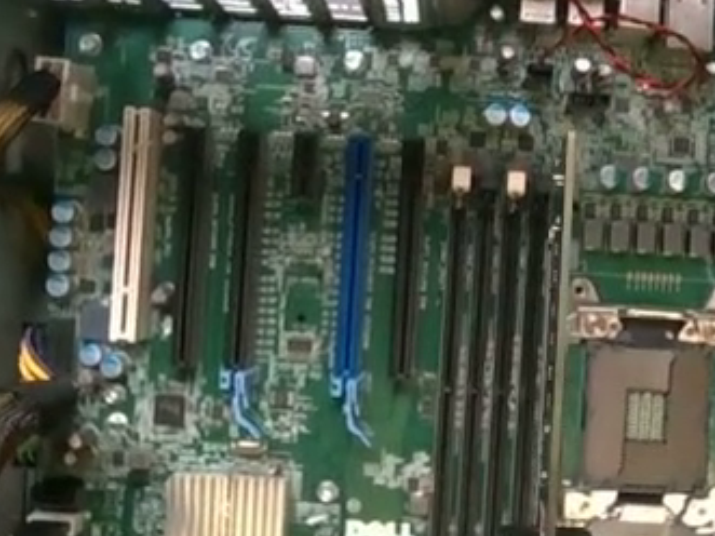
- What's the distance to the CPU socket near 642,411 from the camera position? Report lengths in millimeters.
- 321 millimeters
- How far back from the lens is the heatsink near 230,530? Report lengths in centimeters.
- 33.1 centimeters
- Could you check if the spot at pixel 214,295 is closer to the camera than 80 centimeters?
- yes
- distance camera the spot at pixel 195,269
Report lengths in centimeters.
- 32.9 centimeters
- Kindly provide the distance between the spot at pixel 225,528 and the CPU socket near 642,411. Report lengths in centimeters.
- 16.5 centimeters
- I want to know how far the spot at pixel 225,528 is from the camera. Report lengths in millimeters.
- 333 millimeters
